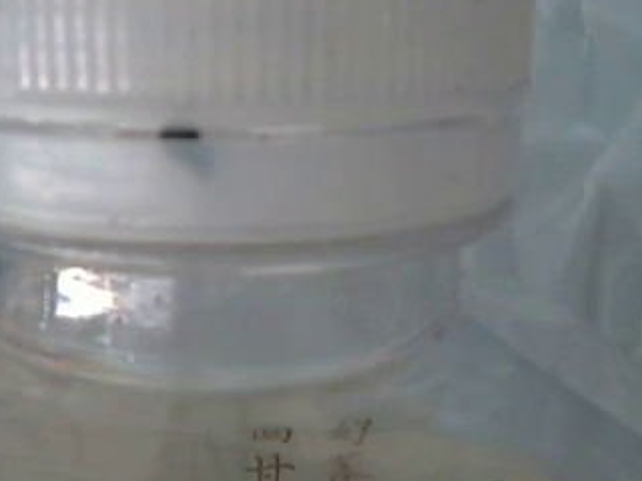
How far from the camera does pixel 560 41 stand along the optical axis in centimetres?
16.3

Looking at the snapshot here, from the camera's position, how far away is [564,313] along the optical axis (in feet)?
0.668

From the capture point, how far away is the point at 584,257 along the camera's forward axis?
0.193 metres

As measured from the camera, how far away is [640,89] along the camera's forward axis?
159mm
